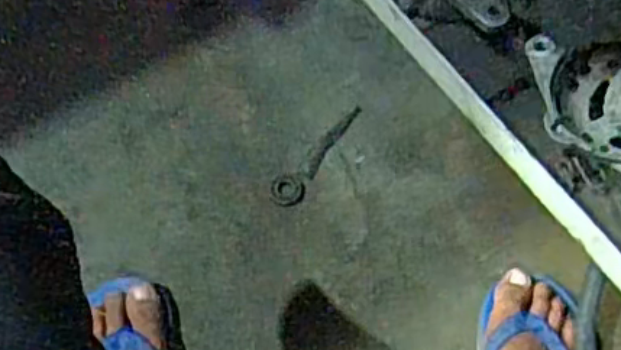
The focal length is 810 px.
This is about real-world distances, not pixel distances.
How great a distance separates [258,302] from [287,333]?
39 mm

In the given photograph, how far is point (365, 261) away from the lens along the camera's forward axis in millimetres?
786

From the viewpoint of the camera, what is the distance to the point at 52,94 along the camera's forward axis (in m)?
0.84

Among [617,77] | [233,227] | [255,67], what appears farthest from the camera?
[255,67]

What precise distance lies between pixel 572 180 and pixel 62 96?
51.2cm

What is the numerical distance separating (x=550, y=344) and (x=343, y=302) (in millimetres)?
189

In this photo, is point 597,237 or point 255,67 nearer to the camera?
point 597,237

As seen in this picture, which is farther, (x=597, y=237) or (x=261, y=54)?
(x=261, y=54)

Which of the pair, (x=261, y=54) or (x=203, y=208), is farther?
(x=261, y=54)

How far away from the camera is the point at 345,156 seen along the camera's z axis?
2.727 feet

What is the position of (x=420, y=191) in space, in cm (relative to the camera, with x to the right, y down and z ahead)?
(11.1, 1.7, 81.7)

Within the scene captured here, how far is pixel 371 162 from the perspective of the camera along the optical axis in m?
0.83

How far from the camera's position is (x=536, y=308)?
0.74 metres

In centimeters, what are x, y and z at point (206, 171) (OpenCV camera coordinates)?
(-10.5, -0.4, 82.3)

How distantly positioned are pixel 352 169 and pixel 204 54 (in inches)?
8.43

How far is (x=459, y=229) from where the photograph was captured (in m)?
0.80

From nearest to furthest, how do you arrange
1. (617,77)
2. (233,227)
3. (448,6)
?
(617,77)
(448,6)
(233,227)

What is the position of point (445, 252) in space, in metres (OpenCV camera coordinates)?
(0.130, 0.075, 0.789)

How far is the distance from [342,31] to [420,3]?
19.3 centimetres

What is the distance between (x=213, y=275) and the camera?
0.77 meters

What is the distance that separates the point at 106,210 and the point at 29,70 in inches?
6.88

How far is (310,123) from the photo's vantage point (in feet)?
2.79

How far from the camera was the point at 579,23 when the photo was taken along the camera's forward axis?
64.2 centimetres
